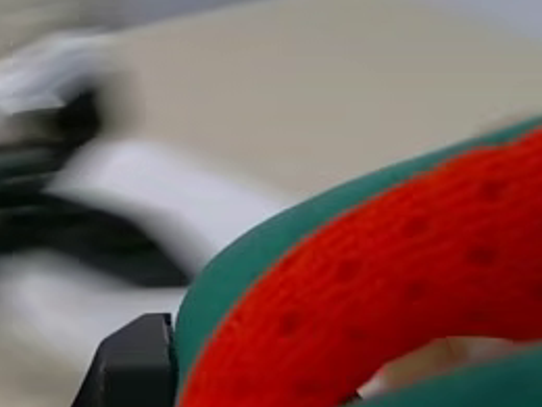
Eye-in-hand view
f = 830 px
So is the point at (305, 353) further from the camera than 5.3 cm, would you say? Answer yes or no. Yes.
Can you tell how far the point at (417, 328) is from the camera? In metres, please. 0.081 m.
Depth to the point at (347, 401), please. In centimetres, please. 7.9 cm.
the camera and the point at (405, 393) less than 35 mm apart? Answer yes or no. No.
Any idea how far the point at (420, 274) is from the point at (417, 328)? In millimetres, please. 5 mm.
